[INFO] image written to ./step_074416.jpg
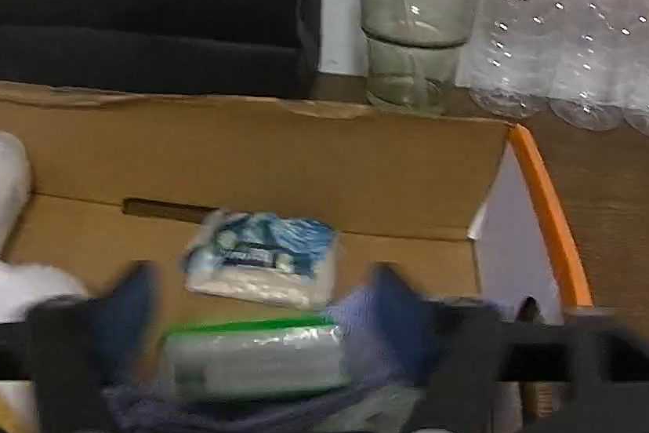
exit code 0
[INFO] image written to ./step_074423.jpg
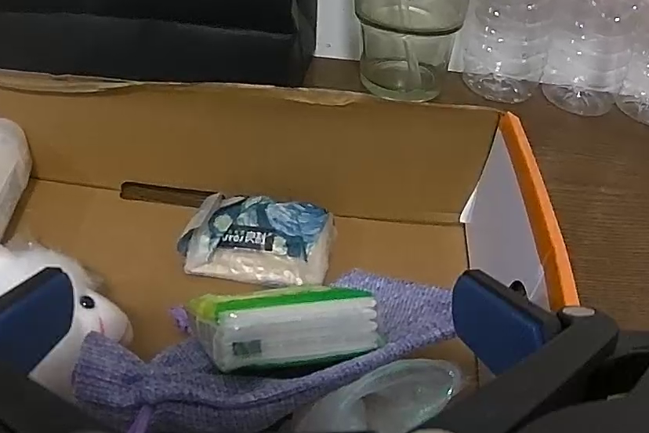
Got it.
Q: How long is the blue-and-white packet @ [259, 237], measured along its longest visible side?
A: Around 2.7 inches long.
